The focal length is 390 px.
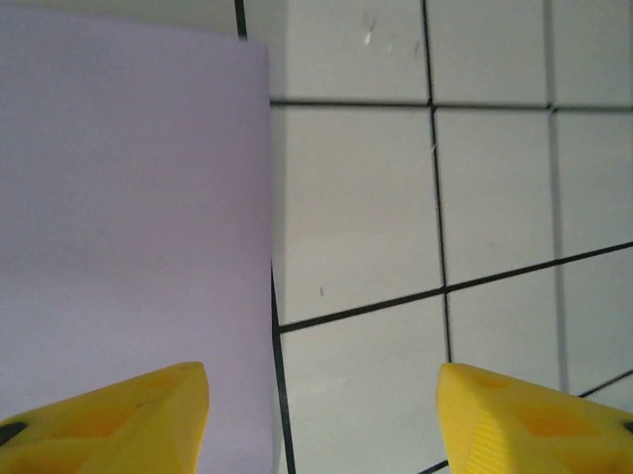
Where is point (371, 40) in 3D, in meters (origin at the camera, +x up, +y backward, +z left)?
(0.097, -0.189, -0.028)

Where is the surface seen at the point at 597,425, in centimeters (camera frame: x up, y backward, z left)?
(-3.1, -6.4, -4.7)

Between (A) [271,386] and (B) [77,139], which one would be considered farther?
(A) [271,386]

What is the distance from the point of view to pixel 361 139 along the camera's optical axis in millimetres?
189

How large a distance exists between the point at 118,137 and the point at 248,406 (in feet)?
0.403

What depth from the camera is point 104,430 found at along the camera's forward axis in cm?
7.2

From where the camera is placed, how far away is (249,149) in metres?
0.166

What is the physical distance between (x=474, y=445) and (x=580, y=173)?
0.840 ft

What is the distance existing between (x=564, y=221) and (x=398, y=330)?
0.483 ft

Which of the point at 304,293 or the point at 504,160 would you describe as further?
the point at 504,160

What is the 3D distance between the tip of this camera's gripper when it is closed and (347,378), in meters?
0.105

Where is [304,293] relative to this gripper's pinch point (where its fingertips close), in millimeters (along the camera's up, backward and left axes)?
(9, -86, 6)

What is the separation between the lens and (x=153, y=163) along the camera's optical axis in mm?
151

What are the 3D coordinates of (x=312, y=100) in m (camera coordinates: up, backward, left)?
(0.063, -0.178, 0.001)

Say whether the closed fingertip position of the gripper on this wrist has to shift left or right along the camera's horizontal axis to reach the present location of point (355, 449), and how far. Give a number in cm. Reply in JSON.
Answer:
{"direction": "right", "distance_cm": 1.9}

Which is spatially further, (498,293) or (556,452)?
(498,293)

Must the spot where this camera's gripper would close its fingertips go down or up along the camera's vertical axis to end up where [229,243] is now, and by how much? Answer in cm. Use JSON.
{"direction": "up", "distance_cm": 3.2}

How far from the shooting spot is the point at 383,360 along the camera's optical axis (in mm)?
201

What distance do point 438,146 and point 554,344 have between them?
0.161 meters

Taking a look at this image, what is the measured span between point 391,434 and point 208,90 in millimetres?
190

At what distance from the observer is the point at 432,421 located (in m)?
0.217

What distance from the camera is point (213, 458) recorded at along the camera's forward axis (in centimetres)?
16.6

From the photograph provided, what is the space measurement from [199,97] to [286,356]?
118mm

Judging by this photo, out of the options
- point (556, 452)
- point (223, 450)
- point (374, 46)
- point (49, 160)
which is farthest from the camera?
point (374, 46)

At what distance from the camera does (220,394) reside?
16.6 cm

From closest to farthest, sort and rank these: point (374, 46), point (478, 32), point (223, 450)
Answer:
point (223, 450) → point (374, 46) → point (478, 32)

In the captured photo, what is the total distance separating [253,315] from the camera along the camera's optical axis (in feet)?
0.559
